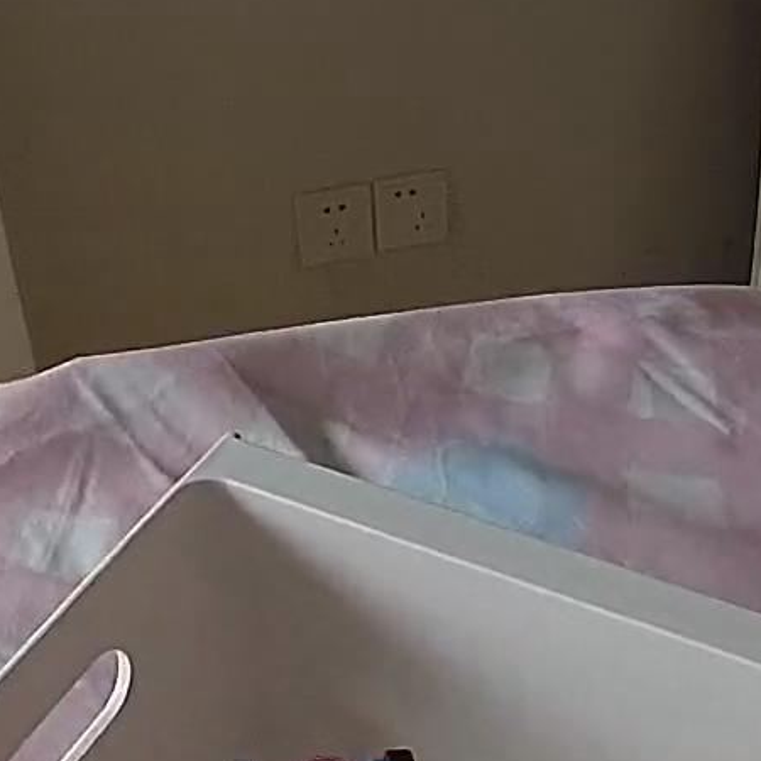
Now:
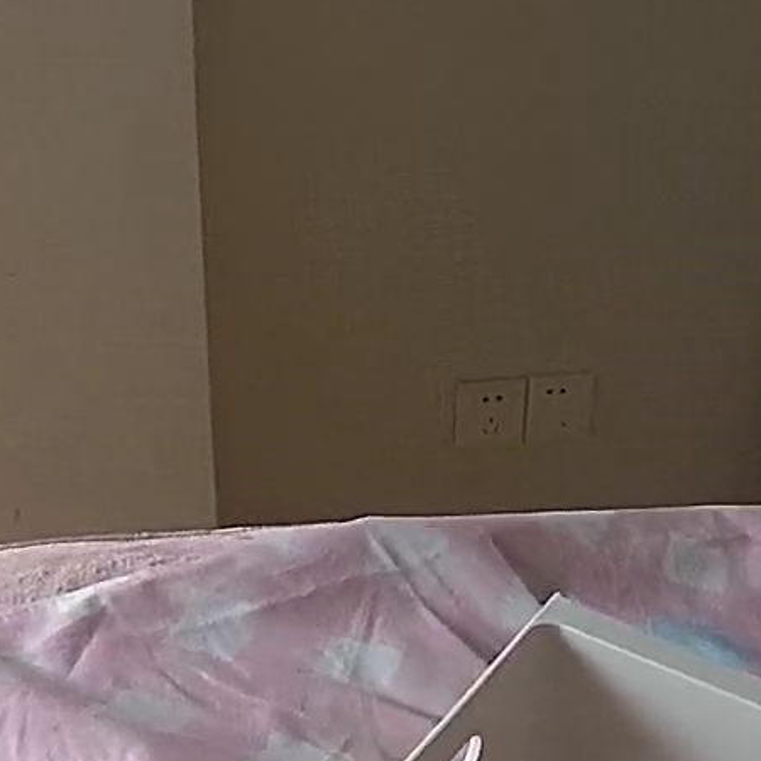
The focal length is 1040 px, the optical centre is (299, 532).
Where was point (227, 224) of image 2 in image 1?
[7, 58]
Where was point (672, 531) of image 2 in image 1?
[476, 331]
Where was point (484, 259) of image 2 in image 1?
[302, 60]
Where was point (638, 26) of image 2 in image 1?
out of view
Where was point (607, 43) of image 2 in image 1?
out of view
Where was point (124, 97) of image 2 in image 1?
out of view
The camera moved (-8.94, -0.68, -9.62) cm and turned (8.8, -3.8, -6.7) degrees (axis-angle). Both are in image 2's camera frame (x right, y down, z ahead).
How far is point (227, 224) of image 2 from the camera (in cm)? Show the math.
In image 1: (7, 58)
Lens distortion: too large to triangulate
Estimated depth: about 101.0 cm
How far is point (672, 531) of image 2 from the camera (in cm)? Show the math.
In image 1: (476, 331)
Lens distortion: too large to triangulate
Estimated depth: about 53.1 cm
